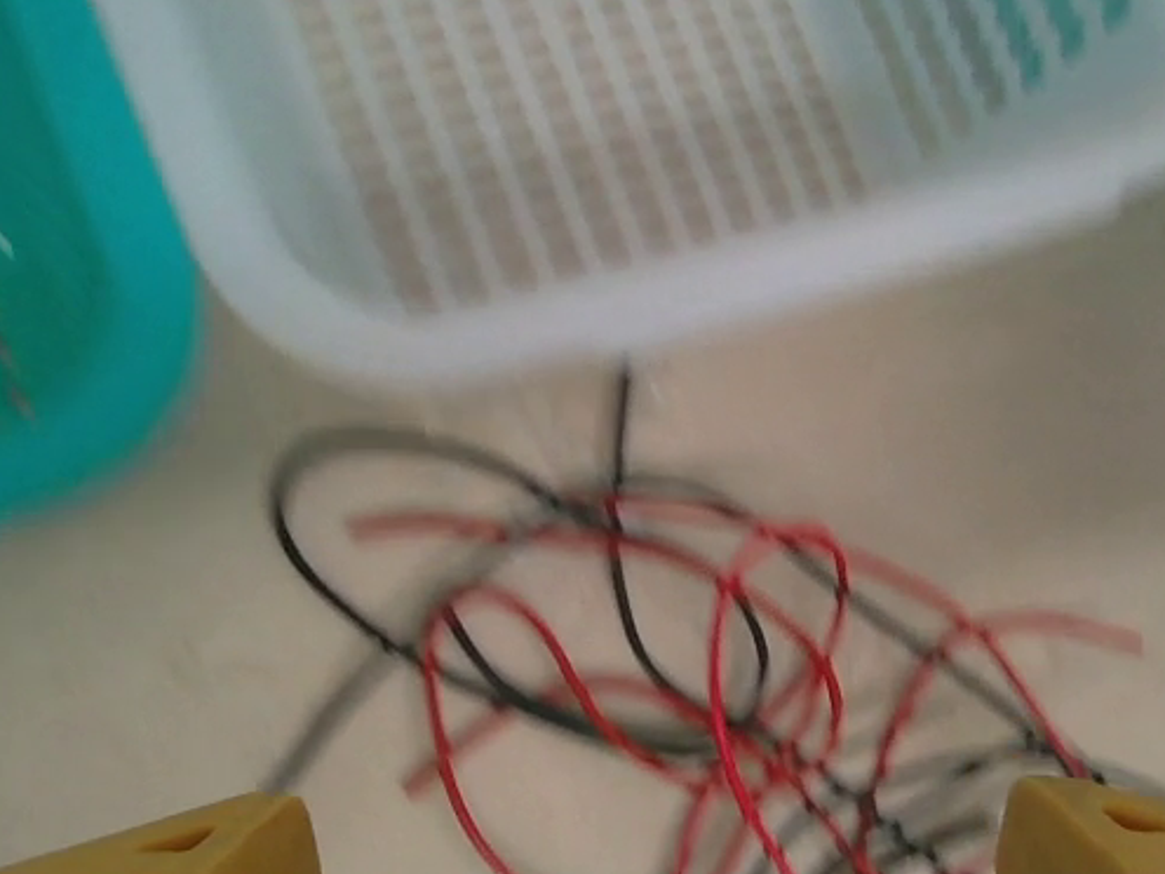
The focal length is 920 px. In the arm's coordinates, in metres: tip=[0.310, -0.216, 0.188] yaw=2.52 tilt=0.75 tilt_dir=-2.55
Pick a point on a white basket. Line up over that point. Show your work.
White basket: pixel (454, 153)
Where the gripper would land: (454, 755)
Error right in the image ≈ -0.011 m
Error up in the image ≈ 0.174 m
Image right, in the arm's axes = (cos(yaw), sin(yaw)) = (cos(2.52), sin(2.52)) = (-0.813, 0.582)
Image up, in the arm's axes = (-sin(yaw), cos(yaw)) = (-0.582, -0.813)
Move = error right × image right + error up × image up = -0.011 × (-0.813, 0.582) + 0.174 × (-0.582, -0.813) = (-0.092, -0.148) m
New position = tip + move = (0.310, -0.216) + (-0.092, -0.148) = (0.218, -0.364) m
Distance to move = √((-0.092)² + (-0.148)²) = 0.174 m
Lined up before the move (within 0.02 m)? 0.174 ≥ 0.02, so no
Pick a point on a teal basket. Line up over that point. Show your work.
Teal basket: pixel (1, 377)
Where the gripper would land: (454, 755)
Error right in the image ≈ -0.120 m
Error up in the image ≈ 0.091 m
Image right, in the arm's axes = (cos(yaw), sin(yaw)) = (cos(2.52), sin(2.52)) = (-0.813, 0.582)
Image up, in the arm's axes = (-sin(yaw), cos(yaw)) = (-0.582, -0.813)
Move = error right × image right + error up × image up = -0.120 × (-0.813, 0.582) + 0.091 × (-0.582, -0.813) = (0.045, -0.144) m
New position = tip + move = (0.310, -0.216) + (0.045, -0.144) = (0.355, -0.360) m
Distance to move = √(0.045² + (-0.144)²) = 0.151 m
Lined up before the move (within 0.02 m)? 0.151 ≥ 0.02, so no
